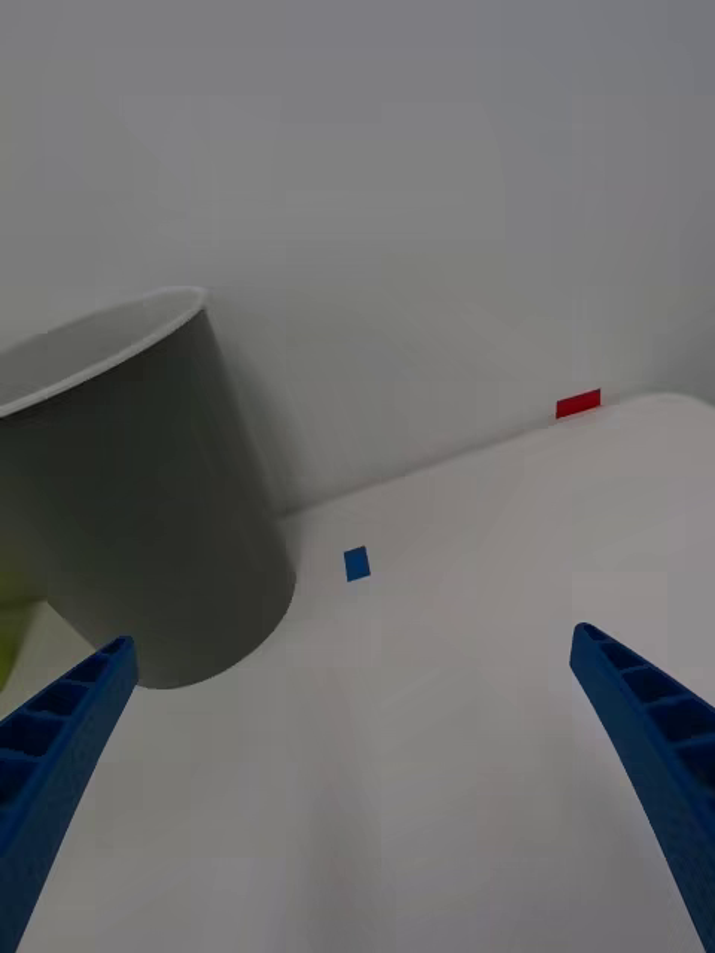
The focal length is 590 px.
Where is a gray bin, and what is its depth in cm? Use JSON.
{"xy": [133, 508], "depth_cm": 33.0}
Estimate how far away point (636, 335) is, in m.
0.53
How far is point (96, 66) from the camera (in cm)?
37.1
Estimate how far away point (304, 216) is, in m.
0.43
